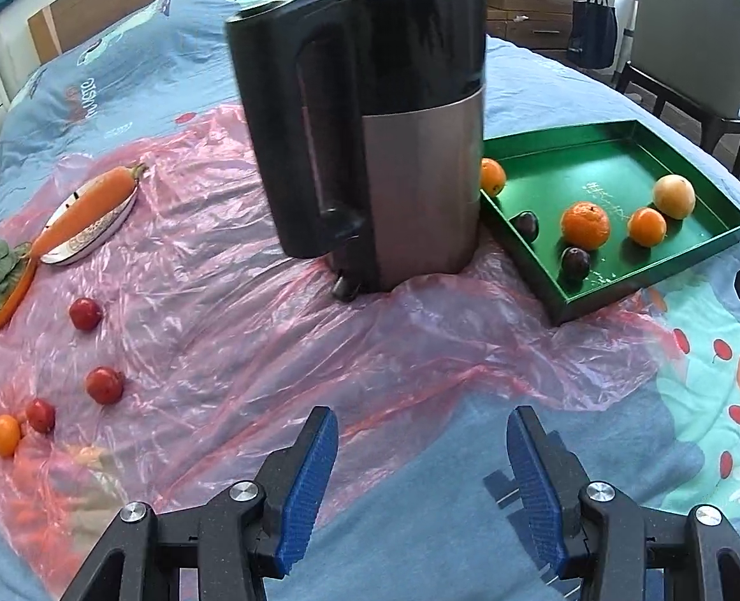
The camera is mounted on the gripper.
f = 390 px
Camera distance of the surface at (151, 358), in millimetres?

approximately 300 mm

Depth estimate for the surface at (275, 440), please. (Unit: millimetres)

approximately 246 mm

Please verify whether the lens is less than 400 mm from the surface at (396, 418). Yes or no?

yes

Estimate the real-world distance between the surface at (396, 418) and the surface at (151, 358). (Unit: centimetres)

approximately 21.7 cm

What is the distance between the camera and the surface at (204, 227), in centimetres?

approximately 37.7 cm

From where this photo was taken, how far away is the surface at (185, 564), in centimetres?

approximately 6.5 cm

